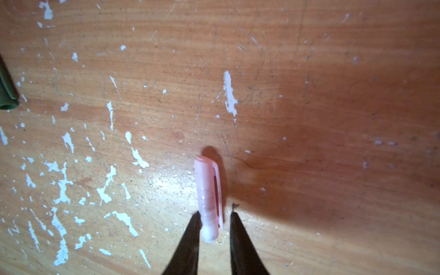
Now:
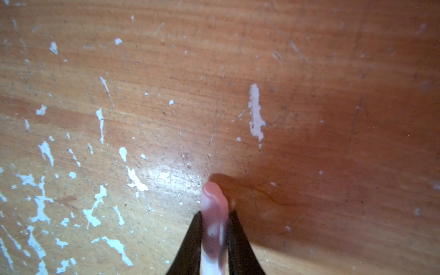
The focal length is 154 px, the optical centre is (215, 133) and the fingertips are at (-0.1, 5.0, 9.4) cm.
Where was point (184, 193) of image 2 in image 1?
[177, 166]
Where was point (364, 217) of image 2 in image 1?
[323, 173]
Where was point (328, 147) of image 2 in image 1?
[287, 116]
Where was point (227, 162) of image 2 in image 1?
[210, 136]
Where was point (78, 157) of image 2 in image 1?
[93, 143]
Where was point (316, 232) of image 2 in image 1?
[286, 191]
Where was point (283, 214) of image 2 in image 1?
[258, 177]
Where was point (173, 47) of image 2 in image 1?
[164, 48]
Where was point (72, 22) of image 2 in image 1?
[89, 36]
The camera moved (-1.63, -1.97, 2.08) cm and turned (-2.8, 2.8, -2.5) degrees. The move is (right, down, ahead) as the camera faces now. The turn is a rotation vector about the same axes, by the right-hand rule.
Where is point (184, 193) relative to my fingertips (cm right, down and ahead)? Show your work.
Match in image 1: (177, 166)
Lens distortion: small
With the camera's turn undone = (177, 166) rotated by (2.8, -2.8, 2.5) degrees = (168, 157)
Disparity in y = 157 − 193 = -36 px
Pixels from centre = 157 − 133 = 24 px
Depth = (focal length × move down − pixels from centre × move ahead) / disparity = (154 × (-1.97) − 24 × 2.08) / (-36) = (-303.38 − 49.92) / (-36) = -353.3 / (-36) = 9.8 cm
Right of the camera ≈ -2.0 cm
Down from the camera ≈ 3.6 cm
From the fingertips = (right, down, depth) − fingertips = (-2.0, 3.6, 9.8) − (-0.1, 5.0, 9.4) = (-1.9, -1.4, 0.4) cm
Would the fingertips close on that exact spot? maybe
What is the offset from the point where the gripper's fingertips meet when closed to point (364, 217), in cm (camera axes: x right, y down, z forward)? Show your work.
Match in image 1: (323, 173)
Lens distortion: small
With the camera's turn undone = (323, 173) rotated by (2.8, -2.8, 2.5) degrees = (309, 168)
Disparity in x = 309 − 364 = -55 px
Pixels from centre = 309 − 215 = 94 px
Depth = (focal length × move right − pixels from centre × move ahead) / disparity = (154 × (-1.63) − 94 × 2.08) / (-55) = (-251.02 − 195.52) / (-55) = -446.54 / (-55) = 8.1 cm
Right of the camera ≈ 7.9 cm
Down from the camera ≈ 4.2 cm
From the fingertips = (right, down, depth) − fingertips = (7.9, 4.2, 8.1) − (-0.1, 5.0, 9.4) = (8.0, -0.8, -1.3) cm
Would the fingertips close on that exact spot? no
